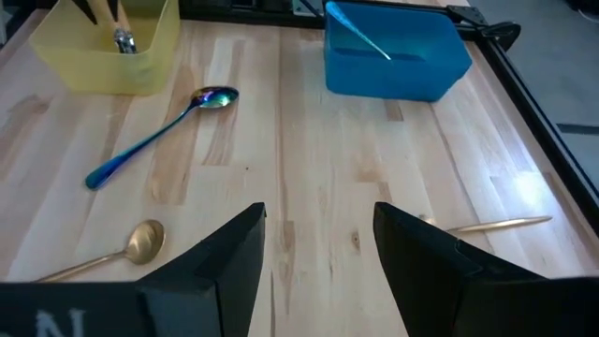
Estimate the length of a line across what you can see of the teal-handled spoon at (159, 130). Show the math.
True span ≈ 18.9 cm
Edge pixels: (85, 178), (228, 87)
Span in pixels = √((228 − 85)² + (178 − 87)²) = 169 px
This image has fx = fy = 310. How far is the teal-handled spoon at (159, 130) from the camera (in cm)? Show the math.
Depth = focal length × true span / span in pixels = 310 × 18.9 / 169 = 34.7 cm
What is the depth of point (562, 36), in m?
2.28
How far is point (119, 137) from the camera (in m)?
0.34
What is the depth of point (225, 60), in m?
0.44
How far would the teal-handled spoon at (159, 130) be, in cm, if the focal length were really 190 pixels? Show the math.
Depth = focal length × true span / span in pixels = 190 × 18.9 / 169 = 21.2 cm
